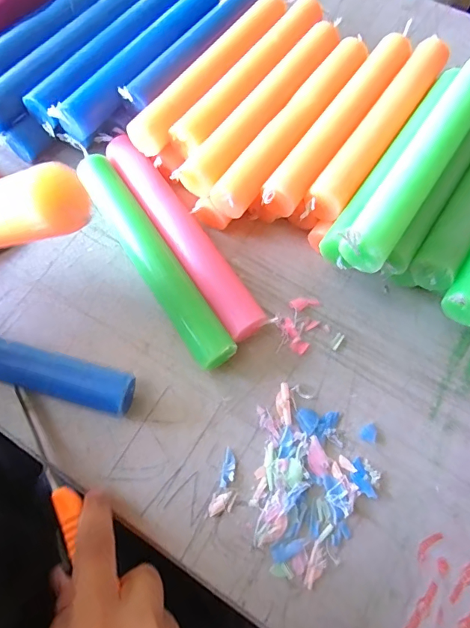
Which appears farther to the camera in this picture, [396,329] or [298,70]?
[298,70]

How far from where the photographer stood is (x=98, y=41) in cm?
35.4

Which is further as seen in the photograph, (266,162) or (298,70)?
(298,70)

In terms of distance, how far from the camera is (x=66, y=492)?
241 mm

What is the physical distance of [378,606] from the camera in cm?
24.4

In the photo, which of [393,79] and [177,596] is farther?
[177,596]

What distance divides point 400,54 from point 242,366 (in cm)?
29.4

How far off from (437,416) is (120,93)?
337 mm

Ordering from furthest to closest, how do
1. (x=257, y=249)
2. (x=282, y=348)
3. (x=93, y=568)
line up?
(x=257, y=249) > (x=282, y=348) > (x=93, y=568)

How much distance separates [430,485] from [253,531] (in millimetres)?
115

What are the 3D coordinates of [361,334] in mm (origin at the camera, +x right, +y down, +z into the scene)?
(92, 15, 307)

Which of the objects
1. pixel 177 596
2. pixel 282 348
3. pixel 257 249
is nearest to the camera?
pixel 282 348

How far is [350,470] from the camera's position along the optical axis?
26.9 cm

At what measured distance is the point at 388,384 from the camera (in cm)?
29.4

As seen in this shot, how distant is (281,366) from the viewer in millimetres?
298

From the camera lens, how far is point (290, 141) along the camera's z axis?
1.047 feet

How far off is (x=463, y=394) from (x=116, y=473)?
0.786 feet

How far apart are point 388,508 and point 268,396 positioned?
101 mm

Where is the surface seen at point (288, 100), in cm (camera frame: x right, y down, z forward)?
(4.3, -16.9, 33.6)

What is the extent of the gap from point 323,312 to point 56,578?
234 millimetres

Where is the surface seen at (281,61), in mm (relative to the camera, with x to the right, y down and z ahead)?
(38, -209, 350)

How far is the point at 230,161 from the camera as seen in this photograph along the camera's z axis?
31.1 cm

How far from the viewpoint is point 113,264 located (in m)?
0.327
